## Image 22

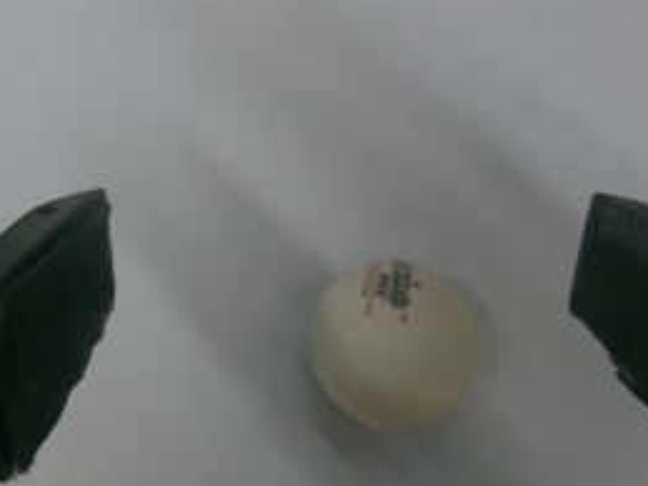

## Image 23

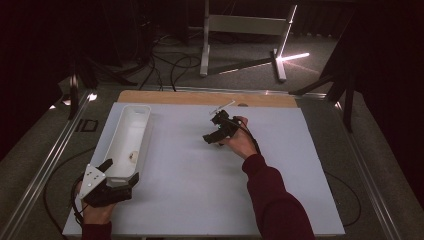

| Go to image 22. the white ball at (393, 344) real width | 3.8 cm |
